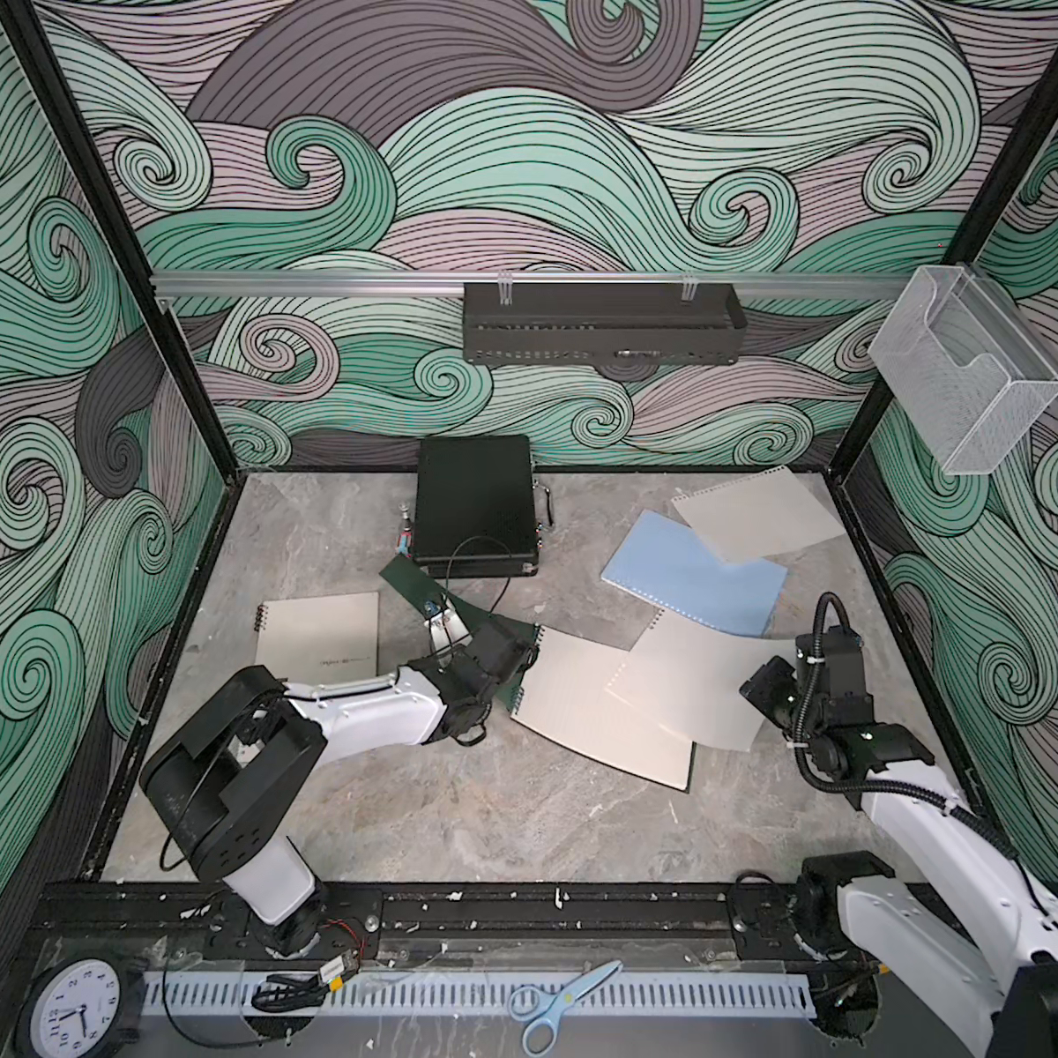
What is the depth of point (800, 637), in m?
0.695
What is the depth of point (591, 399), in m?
1.170
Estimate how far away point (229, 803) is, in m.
0.449
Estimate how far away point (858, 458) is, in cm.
122.4
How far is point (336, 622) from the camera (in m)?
1.019
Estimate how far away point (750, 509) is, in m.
1.198
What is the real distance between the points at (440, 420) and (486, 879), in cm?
74.3
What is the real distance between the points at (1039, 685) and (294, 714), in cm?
90.8
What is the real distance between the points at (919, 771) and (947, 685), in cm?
52.3
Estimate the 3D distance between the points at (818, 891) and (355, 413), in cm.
100.2
